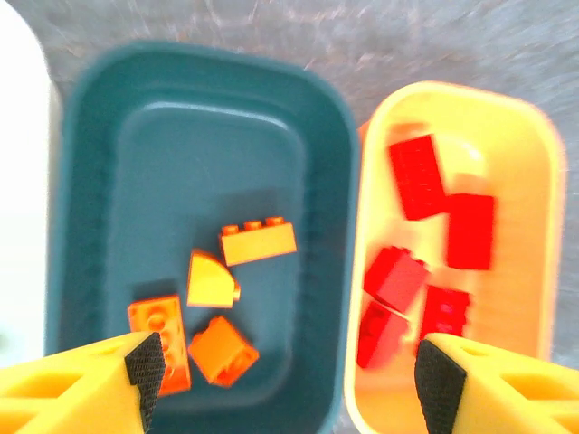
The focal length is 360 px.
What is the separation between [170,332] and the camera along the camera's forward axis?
0.241 metres

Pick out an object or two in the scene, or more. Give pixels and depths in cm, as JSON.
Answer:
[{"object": "teal tub", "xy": [90, 90], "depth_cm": 18.5}, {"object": "red bricks", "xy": [418, 177], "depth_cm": 28.0}]

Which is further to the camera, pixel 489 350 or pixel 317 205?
pixel 317 205

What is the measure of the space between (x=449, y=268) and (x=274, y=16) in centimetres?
25.5

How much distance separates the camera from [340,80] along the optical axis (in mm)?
287

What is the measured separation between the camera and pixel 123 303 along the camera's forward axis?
0.243 meters

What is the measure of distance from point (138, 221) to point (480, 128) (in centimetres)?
27.3

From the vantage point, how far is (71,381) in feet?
0.225

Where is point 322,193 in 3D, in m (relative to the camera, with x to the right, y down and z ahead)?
(0.026, -0.017, 0.250)

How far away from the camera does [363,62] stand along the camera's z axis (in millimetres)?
292

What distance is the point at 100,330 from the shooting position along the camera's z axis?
0.235 metres

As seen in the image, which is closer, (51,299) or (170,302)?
(51,299)

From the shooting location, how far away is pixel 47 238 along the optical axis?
6.96 inches

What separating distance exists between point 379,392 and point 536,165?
218 millimetres

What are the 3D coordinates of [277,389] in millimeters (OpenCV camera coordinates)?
(-6, 130, 268)

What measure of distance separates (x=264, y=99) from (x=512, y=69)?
0.255m

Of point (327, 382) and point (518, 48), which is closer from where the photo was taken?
point (327, 382)

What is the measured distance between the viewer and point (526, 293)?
27.4 centimetres
